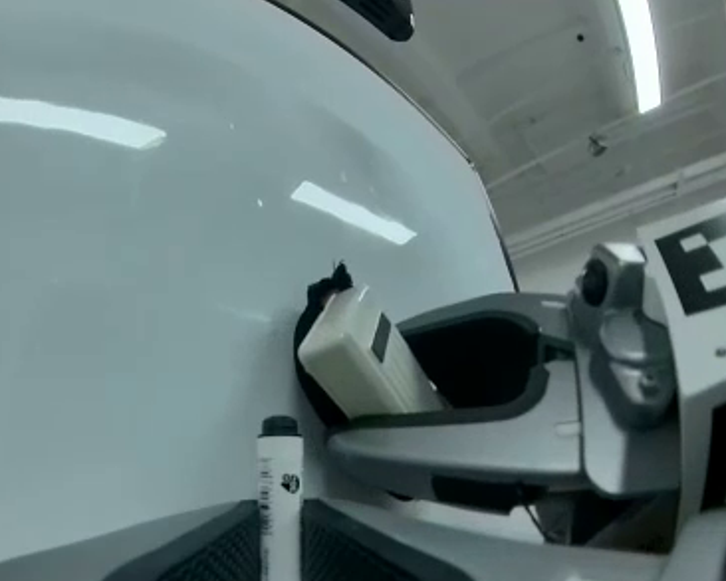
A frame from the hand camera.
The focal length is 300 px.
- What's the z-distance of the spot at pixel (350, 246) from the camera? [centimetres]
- 22.4 cm
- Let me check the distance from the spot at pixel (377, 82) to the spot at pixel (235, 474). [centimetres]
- 57.2 cm
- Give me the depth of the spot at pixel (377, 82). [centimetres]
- 47.7 cm
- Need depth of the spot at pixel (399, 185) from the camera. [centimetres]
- 33.8 cm
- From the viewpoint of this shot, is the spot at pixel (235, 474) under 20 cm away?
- yes
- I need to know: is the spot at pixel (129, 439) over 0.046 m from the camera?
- yes
